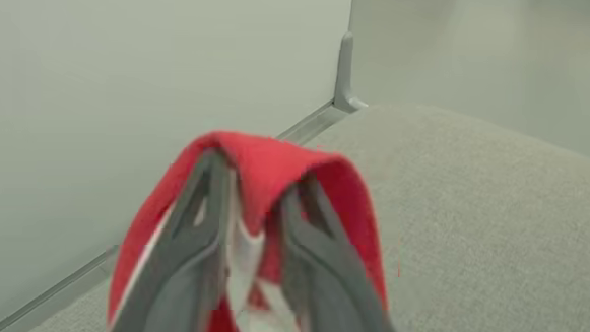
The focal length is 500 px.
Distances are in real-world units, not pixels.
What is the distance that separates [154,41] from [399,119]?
348 mm

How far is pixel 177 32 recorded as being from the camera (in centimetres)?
70.3

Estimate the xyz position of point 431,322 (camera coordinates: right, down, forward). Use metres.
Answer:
(0.089, 0.104, 0.348)

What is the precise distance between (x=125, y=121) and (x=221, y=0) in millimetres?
242

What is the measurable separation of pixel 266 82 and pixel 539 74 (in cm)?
121.1

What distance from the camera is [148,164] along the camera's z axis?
0.76 metres

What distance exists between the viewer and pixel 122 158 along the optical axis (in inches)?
28.02

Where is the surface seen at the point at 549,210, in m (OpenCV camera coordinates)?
(0.223, 0.039, 0.467)

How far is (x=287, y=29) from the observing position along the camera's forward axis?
92.9 cm

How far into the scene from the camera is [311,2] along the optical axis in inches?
37.74

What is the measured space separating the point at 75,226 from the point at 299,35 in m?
0.55

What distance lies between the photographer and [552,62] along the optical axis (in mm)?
1837

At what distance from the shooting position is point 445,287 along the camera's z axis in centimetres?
37.4

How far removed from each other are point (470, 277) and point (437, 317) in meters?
0.05

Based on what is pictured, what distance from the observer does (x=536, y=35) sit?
6.613 ft

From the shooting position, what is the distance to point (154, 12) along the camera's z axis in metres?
0.65

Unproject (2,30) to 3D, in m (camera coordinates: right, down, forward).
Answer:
(-0.312, -0.144, 0.489)

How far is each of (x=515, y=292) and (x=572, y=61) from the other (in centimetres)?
173.4
